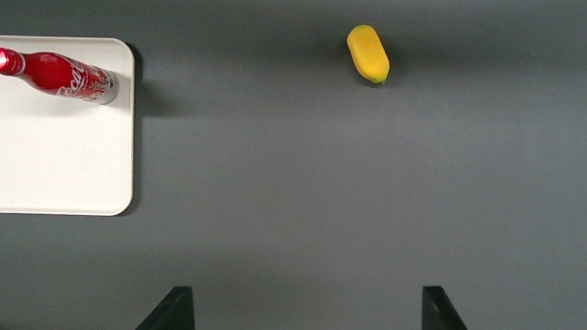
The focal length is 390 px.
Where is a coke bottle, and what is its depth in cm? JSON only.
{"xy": [63, 77], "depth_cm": 47.7}
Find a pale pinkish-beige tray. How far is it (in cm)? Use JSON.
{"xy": [61, 159], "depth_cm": 59.3}
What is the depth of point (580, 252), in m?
0.603
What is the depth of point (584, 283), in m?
0.604
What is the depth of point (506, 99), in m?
0.597
